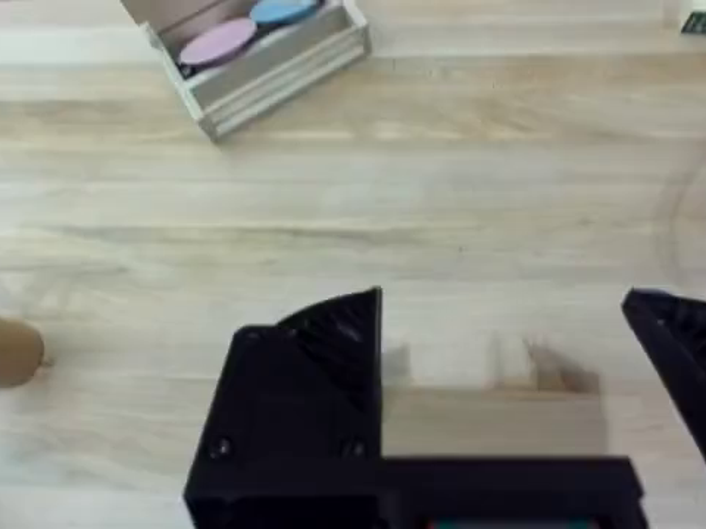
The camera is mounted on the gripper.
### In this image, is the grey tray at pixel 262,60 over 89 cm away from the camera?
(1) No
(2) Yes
(1) No

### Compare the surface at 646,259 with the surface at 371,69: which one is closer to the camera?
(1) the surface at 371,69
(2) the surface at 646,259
(2) the surface at 646,259

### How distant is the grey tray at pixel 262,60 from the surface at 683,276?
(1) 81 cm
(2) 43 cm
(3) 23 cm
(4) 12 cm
(2) 43 cm

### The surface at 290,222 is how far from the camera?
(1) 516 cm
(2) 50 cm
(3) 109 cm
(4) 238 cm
(2) 50 cm

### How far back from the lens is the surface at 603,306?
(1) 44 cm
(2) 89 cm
(1) 44 cm

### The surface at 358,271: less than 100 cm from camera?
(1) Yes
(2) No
(1) Yes

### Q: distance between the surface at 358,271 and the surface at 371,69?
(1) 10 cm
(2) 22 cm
(2) 22 cm

